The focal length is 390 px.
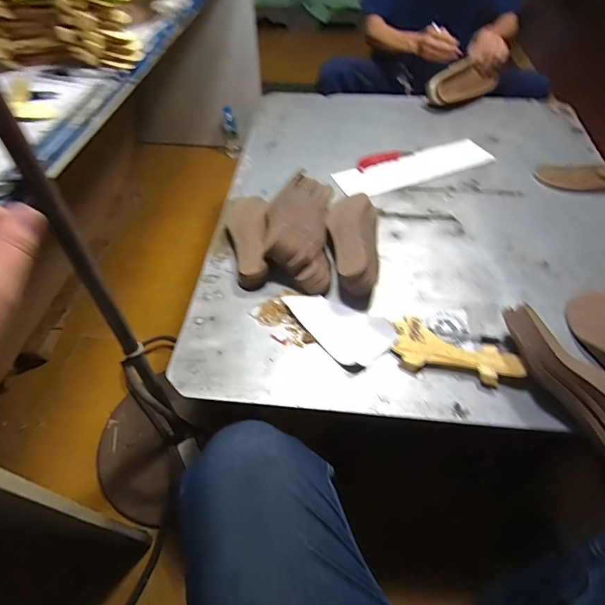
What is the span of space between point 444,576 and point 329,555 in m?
0.597

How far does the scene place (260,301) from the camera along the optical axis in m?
0.697

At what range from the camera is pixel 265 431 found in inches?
19.50

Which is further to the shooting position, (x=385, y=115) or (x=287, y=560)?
(x=385, y=115)

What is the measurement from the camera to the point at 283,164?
1.001 metres

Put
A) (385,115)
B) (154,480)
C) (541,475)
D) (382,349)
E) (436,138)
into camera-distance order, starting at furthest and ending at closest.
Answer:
(385,115) → (436,138) → (154,480) → (541,475) → (382,349)

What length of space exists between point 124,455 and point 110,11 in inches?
35.89

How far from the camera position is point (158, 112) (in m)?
1.714

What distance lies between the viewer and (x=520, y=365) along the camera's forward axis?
0.591 metres

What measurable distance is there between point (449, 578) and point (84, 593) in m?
0.745

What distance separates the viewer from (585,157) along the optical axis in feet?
3.356

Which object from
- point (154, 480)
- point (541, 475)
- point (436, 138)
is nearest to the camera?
point (541, 475)

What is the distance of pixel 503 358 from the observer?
1.992ft

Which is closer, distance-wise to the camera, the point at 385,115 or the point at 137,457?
the point at 137,457

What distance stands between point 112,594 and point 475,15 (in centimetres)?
180.3

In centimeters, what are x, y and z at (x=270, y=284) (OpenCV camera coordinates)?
(-6.0, -3.4, 72.8)

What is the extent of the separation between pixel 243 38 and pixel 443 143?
92.6 cm

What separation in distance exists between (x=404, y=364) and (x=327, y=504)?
0.807ft

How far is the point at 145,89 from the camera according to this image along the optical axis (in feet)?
5.340

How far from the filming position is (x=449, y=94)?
3.487ft

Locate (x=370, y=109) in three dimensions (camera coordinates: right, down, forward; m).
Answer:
(0.210, -0.598, 1.217)

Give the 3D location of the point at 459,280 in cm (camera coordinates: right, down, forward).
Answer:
(29.7, -4.2, 74.2)
